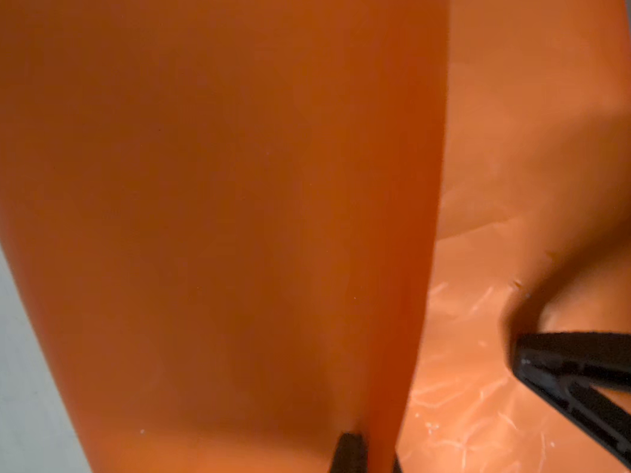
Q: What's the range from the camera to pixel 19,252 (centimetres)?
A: Looking through the camera, pixel 19,252 is about 17.0 cm away.
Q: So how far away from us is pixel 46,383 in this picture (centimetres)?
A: The distance between the lens and pixel 46,383 is 19.1 cm.
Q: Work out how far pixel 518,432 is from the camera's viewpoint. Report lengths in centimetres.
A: The camera sees pixel 518,432 at a depth of 11.5 cm.
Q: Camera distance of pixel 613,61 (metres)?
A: Pixel 613,61 lies at roughly 0.090 m from the camera.
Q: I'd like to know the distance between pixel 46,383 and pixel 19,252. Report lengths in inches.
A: Pixel 46,383 and pixel 19,252 are 2.3 in apart.
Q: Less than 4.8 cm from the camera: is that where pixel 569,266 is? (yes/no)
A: no
